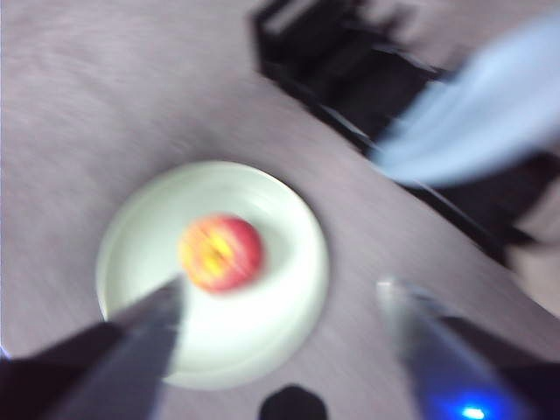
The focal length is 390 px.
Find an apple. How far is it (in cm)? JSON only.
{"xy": [220, 245], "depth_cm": 32.9}
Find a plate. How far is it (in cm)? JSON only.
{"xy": [238, 334], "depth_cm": 35.2}
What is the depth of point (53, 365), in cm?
6.7
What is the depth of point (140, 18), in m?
0.467
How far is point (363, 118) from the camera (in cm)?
39.1
